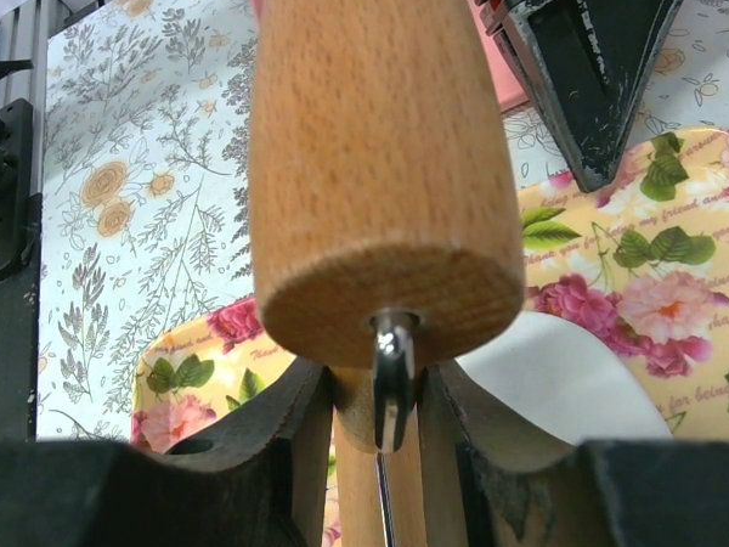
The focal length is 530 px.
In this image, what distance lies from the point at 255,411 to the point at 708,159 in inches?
8.70

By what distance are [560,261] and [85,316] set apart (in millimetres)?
272

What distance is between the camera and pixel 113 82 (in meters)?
0.45

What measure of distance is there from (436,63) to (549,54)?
0.476ft

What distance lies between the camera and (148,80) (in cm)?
42.7

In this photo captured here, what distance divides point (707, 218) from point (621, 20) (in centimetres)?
8.7

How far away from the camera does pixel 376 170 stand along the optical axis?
73 mm

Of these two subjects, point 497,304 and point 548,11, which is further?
point 548,11

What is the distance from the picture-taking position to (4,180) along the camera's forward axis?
0.40 m

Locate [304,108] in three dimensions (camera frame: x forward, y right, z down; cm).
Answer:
(8.0, -0.9, -2.5)

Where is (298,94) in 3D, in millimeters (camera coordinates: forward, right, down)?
(82, -10, -28)

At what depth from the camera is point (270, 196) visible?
0.08m

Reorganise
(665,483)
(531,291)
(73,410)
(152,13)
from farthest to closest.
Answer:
(152,13) → (73,410) → (531,291) → (665,483)

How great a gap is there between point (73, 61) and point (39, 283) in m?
0.25

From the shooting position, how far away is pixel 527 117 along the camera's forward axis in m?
0.27

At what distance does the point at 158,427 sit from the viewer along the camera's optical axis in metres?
0.25

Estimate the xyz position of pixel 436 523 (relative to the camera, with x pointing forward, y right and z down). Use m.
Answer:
(0.085, 0.012, 0.041)

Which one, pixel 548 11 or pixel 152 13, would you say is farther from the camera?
pixel 152 13

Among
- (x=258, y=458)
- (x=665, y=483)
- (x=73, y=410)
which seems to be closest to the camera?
(x=665, y=483)

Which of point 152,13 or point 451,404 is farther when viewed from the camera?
point 152,13

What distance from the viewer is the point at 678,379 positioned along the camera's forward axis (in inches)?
7.30

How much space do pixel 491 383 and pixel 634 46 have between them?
5.63 inches

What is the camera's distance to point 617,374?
0.616ft
